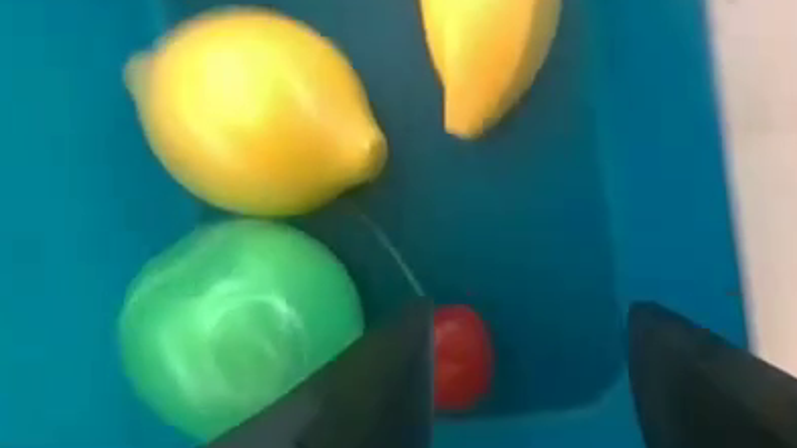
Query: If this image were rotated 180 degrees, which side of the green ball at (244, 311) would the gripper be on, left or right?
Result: left
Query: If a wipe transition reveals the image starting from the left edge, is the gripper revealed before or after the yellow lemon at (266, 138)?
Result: after
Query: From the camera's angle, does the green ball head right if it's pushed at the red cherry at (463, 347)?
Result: yes
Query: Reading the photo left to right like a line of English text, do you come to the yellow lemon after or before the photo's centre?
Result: before
